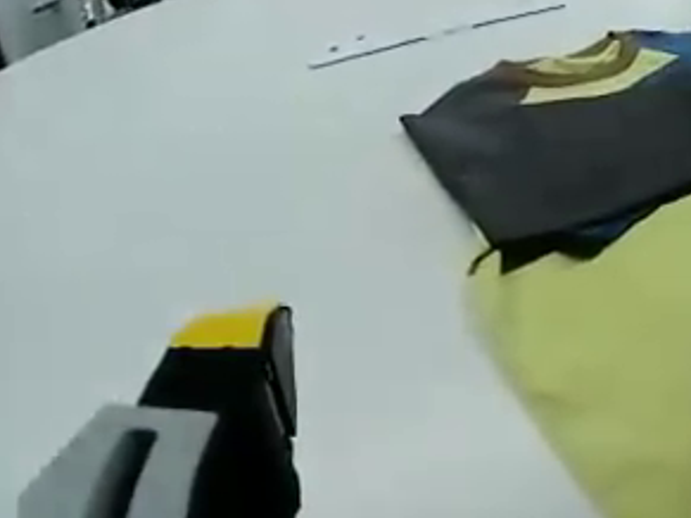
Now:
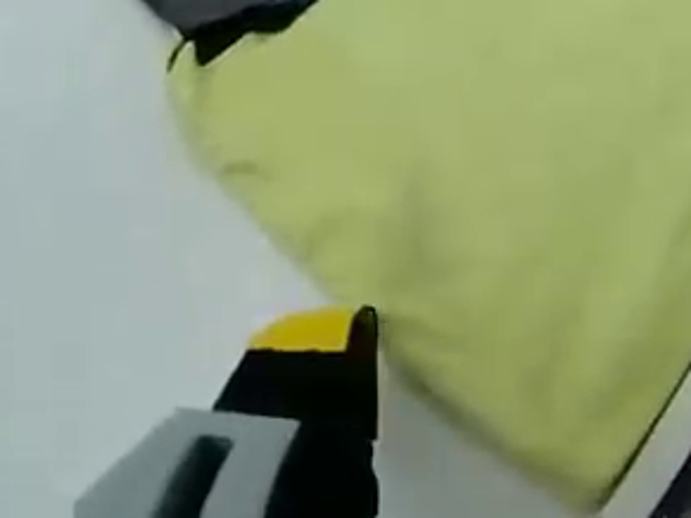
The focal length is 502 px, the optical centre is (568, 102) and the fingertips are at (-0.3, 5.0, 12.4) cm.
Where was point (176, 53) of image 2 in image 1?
[480, 259]
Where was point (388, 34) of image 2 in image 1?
out of view
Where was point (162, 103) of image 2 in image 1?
[464, 311]
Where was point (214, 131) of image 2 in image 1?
[520, 351]
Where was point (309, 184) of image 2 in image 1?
[614, 430]
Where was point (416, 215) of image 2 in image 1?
out of view
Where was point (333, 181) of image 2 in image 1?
[636, 432]
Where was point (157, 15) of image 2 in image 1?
[452, 198]
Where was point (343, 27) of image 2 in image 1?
[646, 266]
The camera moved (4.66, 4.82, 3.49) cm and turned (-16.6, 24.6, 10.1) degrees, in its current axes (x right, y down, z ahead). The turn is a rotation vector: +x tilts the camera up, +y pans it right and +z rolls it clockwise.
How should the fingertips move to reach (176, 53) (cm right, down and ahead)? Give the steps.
Match in image 1: (480, 259)
Lens distortion: too large to triangulate
Depth ≈ 18.1 cm
Right of the camera ≈ -18.3 cm
Down from the camera ≈ -2.3 cm
Offset = (right, down, depth) − fingertips = (-18.3, -2.3, 18.1) − (-0.3, 5.0, 12.4) = (-18.0, -7.3, 5.7) cm
Between the fingers? no
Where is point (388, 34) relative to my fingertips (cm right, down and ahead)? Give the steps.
Match in image 1: out of view, so can't triangulate
Depth ≈ 21.2 cm
Right of the camera ≈ -8.0 cm
Down from the camera ≈ -3.0 cm
Offset = (right, down, depth) − fingertips = (-8.0, -3.0, 21.2) − (-0.3, 5.0, 12.4) = (-7.7, -8.0, 8.8) cm
Between the fingers? no
